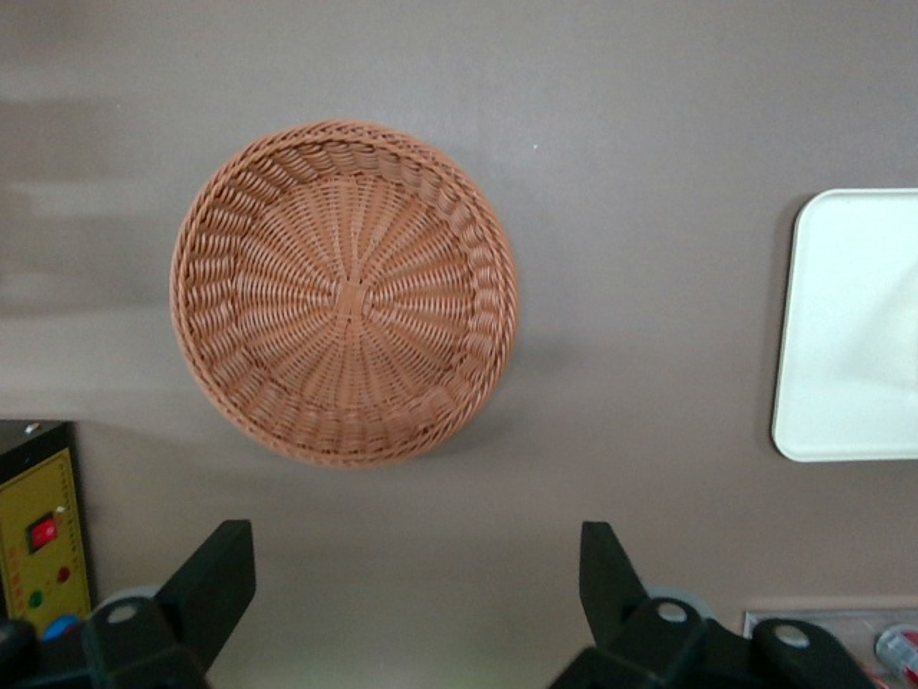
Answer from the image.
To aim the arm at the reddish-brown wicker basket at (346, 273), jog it ninety-two millimetres to the left and sixty-five millimetres up.
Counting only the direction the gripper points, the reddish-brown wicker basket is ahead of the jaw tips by three hundred fifty-nine millimetres.
